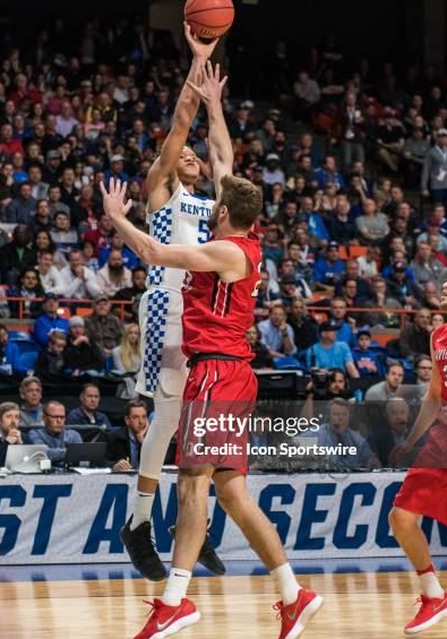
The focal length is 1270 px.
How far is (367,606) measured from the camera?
338 inches

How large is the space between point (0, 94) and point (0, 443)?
9690 millimetres

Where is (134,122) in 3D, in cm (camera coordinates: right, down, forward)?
(-147, -323, 2076)

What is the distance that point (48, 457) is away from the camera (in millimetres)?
11561

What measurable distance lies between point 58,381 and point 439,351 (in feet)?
24.5

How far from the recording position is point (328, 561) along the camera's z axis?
1174cm

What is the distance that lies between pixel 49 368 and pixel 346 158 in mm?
10444

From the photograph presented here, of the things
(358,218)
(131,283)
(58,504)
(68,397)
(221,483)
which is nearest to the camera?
(221,483)

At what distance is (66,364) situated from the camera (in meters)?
14.8

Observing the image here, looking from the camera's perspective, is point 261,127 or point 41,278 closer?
point 41,278

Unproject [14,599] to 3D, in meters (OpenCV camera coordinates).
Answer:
(-1.46, 1.96, 8.84)

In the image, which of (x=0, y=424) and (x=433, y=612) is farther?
(x=0, y=424)

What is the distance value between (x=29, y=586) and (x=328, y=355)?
23.8 ft

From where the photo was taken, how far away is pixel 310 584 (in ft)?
32.8

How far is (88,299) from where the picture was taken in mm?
16576

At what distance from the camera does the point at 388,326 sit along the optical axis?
18.7 metres

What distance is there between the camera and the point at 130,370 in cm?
1505

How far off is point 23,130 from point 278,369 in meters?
6.73

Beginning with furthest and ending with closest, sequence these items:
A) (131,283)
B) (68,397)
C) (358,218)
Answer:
(358,218) > (131,283) > (68,397)

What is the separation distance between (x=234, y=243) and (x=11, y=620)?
2.89 meters

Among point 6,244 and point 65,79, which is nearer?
point 6,244

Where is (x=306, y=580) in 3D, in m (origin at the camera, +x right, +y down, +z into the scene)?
(0.67, 2.11, 10.24)

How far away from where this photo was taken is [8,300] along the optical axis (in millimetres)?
15910
